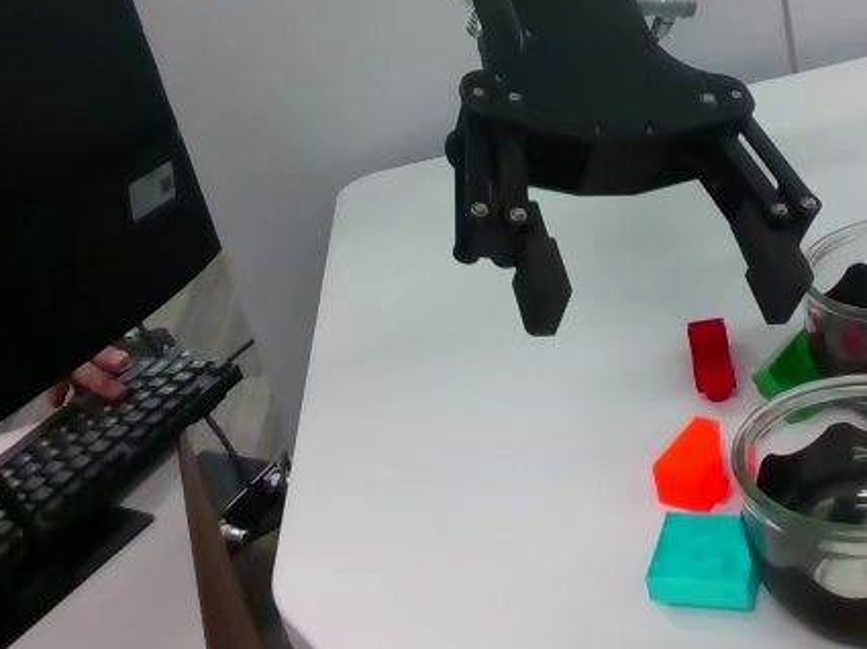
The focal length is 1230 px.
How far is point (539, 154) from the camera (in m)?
0.388
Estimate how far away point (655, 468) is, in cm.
42.9
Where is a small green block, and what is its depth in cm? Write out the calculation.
Location: (700, 568)
Endpoints: (654, 559), (752, 563)
Size in pixels = sqrt((752 - 654)^2 + (563 - 559)^2) = 98 px
Real size: about 3.0 cm
Distance = focal length * real size / size in pixels = 1230 * 3.0 / 98 = 37.7 cm
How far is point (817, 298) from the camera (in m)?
0.446
